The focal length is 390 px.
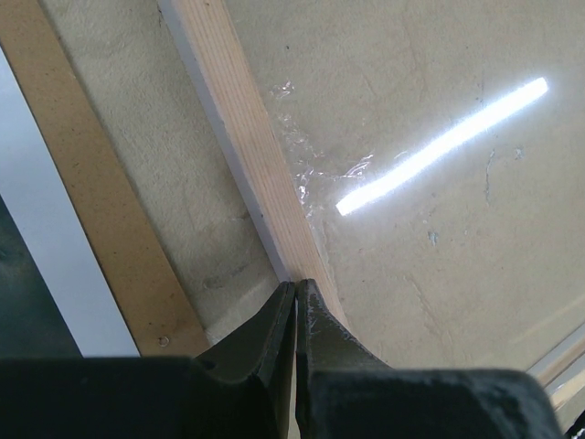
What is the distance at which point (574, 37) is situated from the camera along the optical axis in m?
0.207

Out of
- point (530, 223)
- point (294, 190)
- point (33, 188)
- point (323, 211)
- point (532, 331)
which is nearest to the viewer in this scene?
point (33, 188)

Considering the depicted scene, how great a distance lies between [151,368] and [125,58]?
4.86 inches

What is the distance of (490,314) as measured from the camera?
0.225 meters

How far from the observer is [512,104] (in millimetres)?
199

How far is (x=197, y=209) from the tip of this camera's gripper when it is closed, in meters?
0.048

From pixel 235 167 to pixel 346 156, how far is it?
5.1 cm

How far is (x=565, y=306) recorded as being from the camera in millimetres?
254

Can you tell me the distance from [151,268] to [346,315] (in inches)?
3.57

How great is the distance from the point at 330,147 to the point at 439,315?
0.113 m

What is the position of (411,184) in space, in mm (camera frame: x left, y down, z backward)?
(-57, -17, -184)

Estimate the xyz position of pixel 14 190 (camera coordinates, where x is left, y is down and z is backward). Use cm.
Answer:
(8.4, -0.9, -12.3)

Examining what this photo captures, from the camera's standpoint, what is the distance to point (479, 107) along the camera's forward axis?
0.626 ft

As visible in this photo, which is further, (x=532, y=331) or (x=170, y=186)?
(x=532, y=331)

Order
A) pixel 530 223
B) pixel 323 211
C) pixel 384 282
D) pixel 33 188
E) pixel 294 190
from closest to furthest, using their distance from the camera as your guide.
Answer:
pixel 33 188 → pixel 294 190 → pixel 323 211 → pixel 384 282 → pixel 530 223

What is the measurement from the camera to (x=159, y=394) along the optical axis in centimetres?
3.2

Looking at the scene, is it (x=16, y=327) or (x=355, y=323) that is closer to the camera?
(x=16, y=327)

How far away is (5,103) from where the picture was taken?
4.66 inches

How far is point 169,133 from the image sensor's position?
13.9 centimetres

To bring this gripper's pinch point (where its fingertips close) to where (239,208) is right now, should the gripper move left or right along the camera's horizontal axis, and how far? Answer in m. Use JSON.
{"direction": "left", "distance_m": 0.023}

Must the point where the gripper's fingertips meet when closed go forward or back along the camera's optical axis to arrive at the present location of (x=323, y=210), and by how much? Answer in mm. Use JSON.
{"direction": "forward", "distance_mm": 20}

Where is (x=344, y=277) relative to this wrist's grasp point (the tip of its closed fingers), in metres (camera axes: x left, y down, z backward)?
(-0.021, 0.000, -0.031)

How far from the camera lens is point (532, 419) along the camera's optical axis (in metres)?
0.029

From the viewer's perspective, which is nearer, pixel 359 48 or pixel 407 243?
pixel 359 48

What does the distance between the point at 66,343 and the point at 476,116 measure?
7.91 inches

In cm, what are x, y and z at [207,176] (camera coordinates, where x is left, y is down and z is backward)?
(3.1, -1.6, -14.7)

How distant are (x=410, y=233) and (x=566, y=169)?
120 millimetres
